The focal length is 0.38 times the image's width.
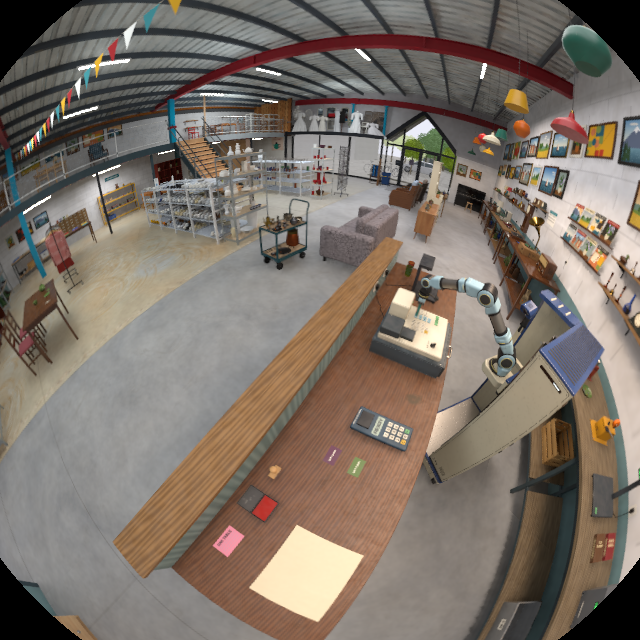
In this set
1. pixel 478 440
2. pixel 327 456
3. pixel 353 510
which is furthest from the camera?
pixel 478 440

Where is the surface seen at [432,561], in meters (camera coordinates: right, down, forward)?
(0.844, 1.812, 0.998)

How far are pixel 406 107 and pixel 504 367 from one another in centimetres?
1277.3

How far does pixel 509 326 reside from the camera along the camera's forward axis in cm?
302.6

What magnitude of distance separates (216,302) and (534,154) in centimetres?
828.5

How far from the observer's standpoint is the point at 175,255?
13.825ft

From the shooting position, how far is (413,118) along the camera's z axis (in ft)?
26.63

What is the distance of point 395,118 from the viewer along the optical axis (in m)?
8.57

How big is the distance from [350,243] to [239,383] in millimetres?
2562

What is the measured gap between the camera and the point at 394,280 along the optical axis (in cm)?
202.7

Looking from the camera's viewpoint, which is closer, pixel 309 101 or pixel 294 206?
pixel 294 206

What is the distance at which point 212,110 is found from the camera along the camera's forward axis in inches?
329.48

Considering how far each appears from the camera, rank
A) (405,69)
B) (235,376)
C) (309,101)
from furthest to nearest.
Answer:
(309,101) → (405,69) → (235,376)

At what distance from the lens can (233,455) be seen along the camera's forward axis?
2.356 feet

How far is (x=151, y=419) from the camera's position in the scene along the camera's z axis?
1.78 metres

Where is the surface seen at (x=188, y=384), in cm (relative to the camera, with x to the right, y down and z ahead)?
(-133.6, 65.5, 213.2)

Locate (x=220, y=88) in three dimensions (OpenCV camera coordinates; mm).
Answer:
(-4120, -9586, 6014)

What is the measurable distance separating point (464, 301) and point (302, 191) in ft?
22.33

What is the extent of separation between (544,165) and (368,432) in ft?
21.75

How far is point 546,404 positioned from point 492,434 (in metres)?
0.40

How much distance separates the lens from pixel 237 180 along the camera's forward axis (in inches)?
168.57

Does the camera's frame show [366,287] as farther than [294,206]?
No
